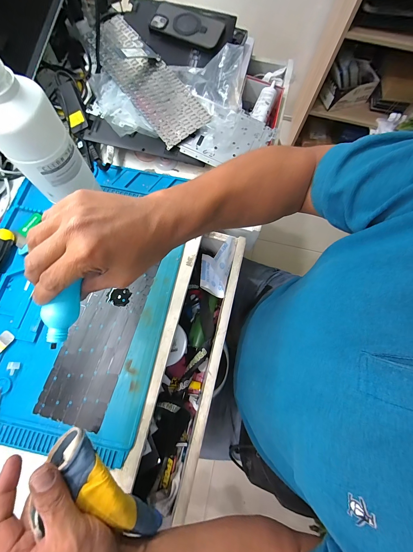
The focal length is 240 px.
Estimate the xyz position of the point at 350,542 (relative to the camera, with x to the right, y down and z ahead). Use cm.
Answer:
(11.9, 22.0, 20.1)

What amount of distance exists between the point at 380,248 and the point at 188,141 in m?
0.376

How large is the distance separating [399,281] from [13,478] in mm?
410

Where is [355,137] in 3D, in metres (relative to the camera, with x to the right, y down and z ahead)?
(0.738, -0.685, 1.205)

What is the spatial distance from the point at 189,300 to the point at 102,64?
50.9cm

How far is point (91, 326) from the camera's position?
0.387m

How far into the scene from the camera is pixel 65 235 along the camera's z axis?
0.196 metres

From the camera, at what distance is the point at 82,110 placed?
1.533 feet

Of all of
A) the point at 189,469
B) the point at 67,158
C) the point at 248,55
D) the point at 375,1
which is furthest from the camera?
the point at 375,1

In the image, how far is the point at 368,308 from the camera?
0.765 ft

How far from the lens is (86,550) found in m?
0.209

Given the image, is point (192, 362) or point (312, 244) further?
point (312, 244)

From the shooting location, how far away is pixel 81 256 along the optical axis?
0.193 meters

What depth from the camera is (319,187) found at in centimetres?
30.8

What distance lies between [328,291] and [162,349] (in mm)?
250

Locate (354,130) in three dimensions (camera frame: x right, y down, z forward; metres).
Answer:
(0.718, -0.704, 1.182)

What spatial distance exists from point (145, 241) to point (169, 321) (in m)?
0.201

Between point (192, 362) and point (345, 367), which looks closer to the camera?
point (345, 367)

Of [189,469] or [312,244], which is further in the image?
[312,244]

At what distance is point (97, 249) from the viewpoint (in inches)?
7.80

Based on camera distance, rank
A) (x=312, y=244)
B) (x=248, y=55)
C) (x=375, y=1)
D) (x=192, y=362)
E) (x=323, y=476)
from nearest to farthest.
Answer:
(x=323, y=476), (x=192, y=362), (x=248, y=55), (x=375, y=1), (x=312, y=244)

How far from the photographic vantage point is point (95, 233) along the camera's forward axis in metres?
0.199

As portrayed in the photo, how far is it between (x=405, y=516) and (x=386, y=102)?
1361 mm
